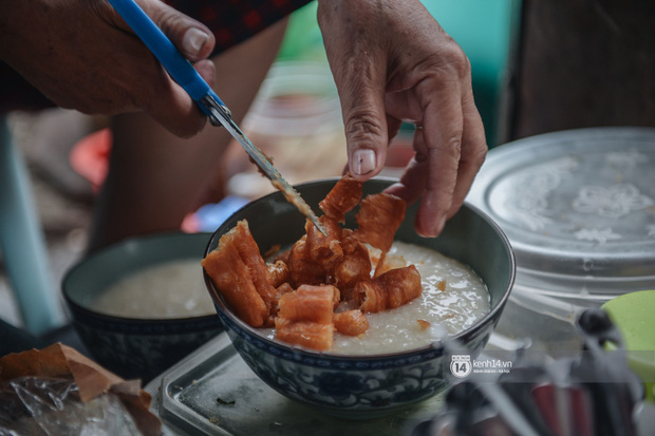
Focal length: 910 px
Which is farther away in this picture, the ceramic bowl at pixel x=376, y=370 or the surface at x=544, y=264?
surface at x=544, y=264
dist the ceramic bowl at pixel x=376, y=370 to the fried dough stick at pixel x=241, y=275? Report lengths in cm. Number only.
9.2
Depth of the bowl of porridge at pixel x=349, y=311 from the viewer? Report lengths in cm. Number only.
46.8
